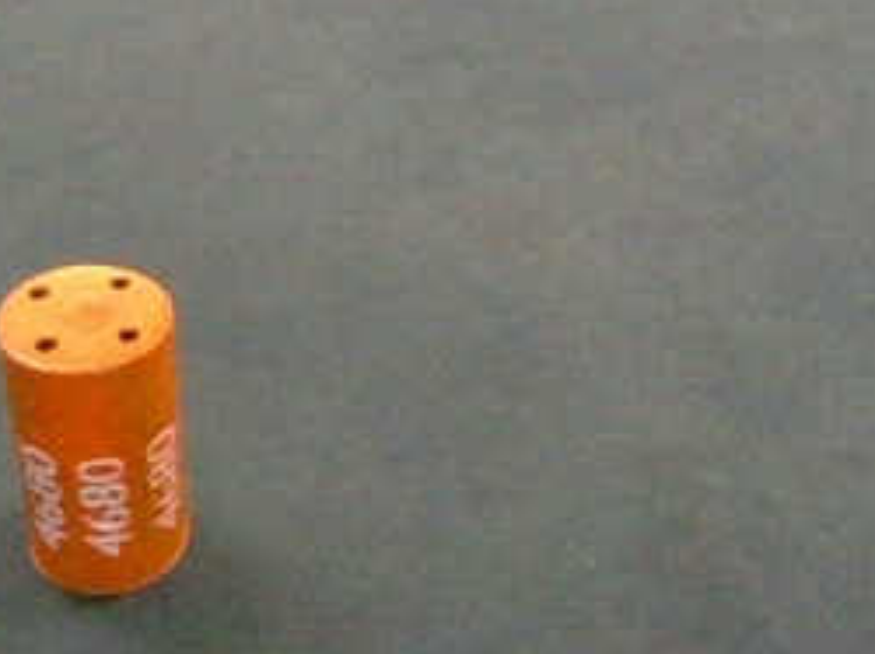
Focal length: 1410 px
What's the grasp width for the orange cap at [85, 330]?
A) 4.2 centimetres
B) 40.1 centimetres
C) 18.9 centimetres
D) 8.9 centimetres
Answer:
A) 4.2 centimetres
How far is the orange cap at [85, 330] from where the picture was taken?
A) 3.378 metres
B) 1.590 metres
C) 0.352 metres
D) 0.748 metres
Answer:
C) 0.352 metres
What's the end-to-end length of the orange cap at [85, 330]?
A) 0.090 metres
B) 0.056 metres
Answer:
A) 0.090 metres
